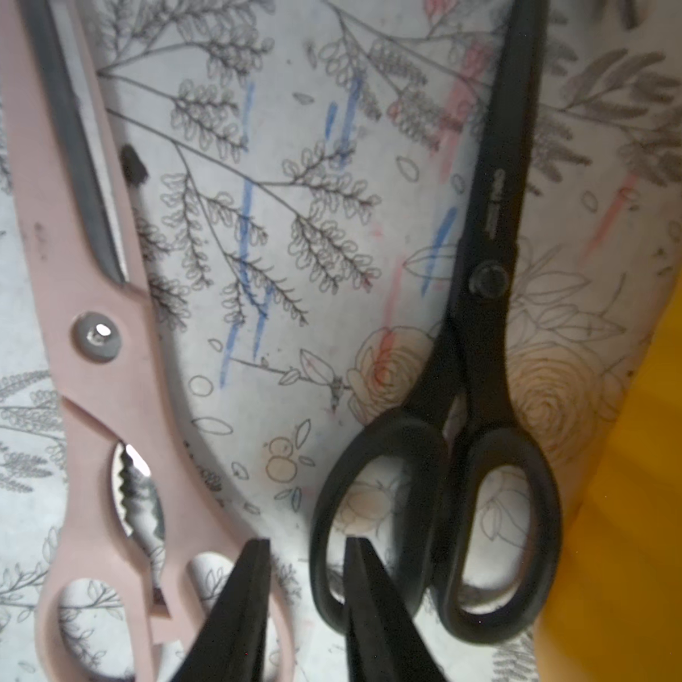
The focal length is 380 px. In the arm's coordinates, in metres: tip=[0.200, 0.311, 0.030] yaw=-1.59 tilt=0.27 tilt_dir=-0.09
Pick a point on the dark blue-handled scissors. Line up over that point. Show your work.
Dark blue-handled scissors: at (465, 367)
Spot straight below the gripper: (307, 515)
Offset right in the picture ≈ 0.041 m
Offset up in the picture ≈ 0.043 m
Picture right, in the arm's axes = (cos(yaw), sin(yaw)) = (cos(-1.59), sin(-1.59)) = (-0.019, -1.000)
Picture up, in the arm's axes = (-sin(yaw), cos(yaw)) = (1.000, -0.019)
Move = offset right · picture right + offset up · picture up = 0.041 · (-0.019, -1.000) + 0.043 · (1.000, -0.019) = (0.042, -0.042) m
Goal = tip + move = (0.200, 0.311) + (0.042, -0.042) = (0.242, 0.269) m
Length of the move = √(0.042² + (-0.042)²) = 0.059 m
Lined up before the move (within 0.02 m)? 0.059 ≥ 0.02, so no
